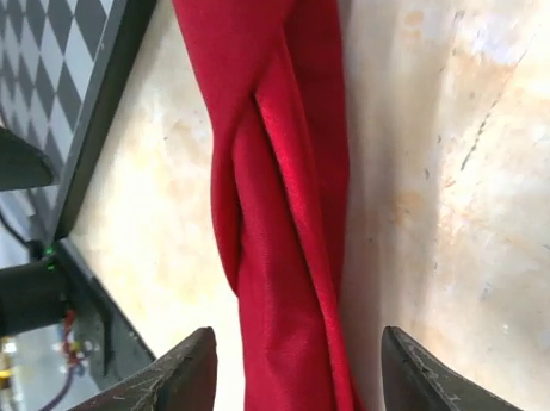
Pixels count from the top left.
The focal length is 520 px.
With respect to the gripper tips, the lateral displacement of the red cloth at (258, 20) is 1 centimetre left.
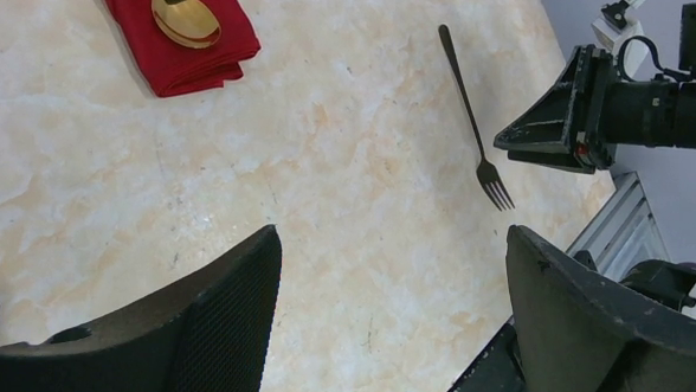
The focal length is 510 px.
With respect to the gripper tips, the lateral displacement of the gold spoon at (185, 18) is 14 centimetres left.
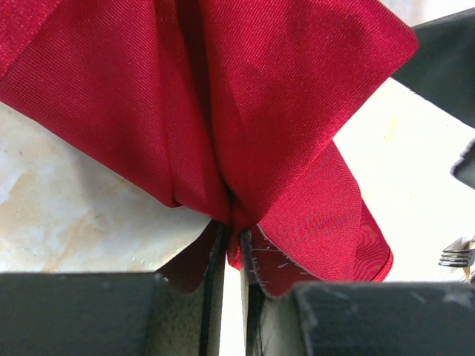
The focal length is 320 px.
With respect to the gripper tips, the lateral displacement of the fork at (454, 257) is 26 centimetres right.
